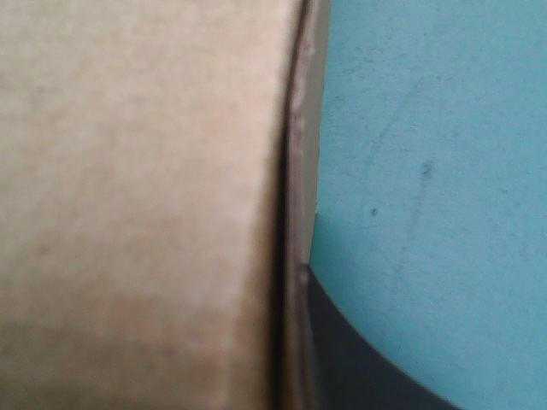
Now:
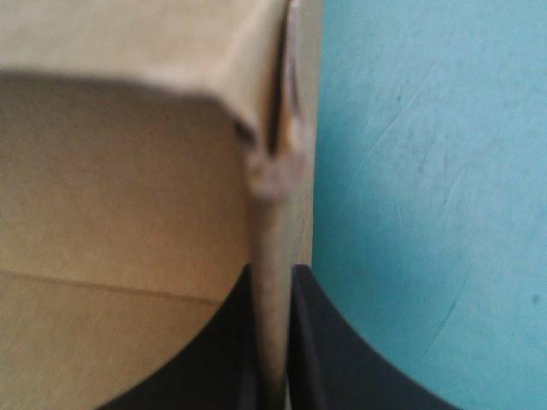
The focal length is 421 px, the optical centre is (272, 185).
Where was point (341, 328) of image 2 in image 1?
on the gripper
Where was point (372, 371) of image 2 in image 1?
on the gripper
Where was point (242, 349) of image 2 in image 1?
on the gripper
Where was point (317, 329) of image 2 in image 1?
on the gripper
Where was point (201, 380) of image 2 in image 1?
on the gripper
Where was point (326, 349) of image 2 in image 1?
on the gripper
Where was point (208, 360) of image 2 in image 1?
on the gripper
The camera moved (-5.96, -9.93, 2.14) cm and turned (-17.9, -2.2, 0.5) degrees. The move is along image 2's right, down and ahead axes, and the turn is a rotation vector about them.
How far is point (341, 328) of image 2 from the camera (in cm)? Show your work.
In image 1: it moves with the camera, so can't triangulate
Depth by eye ≈ 8.6 cm
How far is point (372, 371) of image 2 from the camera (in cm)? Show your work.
In image 1: it moves with the camera, so can't triangulate
Depth by eye ≈ 7.1 cm
